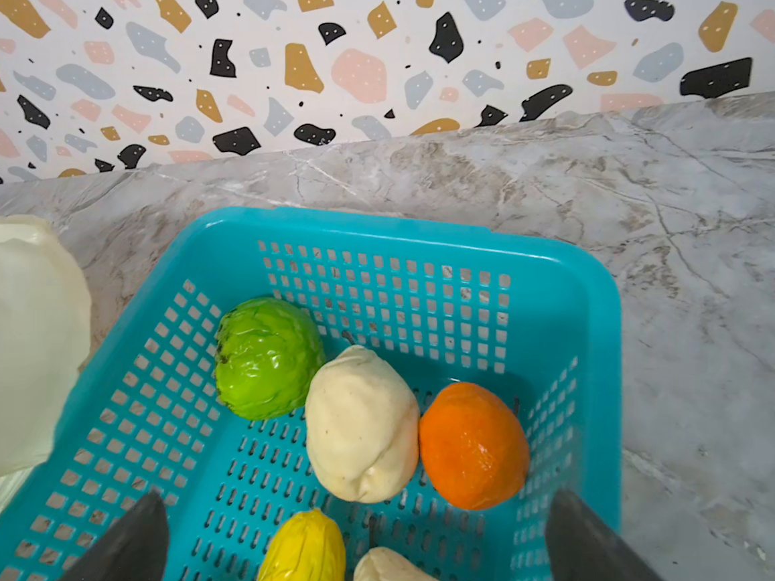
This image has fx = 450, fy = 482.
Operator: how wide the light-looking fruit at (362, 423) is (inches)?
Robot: Roughly 2.4 in.
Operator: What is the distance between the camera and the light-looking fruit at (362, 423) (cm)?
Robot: Roughly 23.5 cm.
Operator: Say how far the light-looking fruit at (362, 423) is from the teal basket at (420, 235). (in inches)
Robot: Roughly 3.9 in.
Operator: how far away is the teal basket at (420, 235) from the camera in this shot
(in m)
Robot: Roughly 0.253 m.
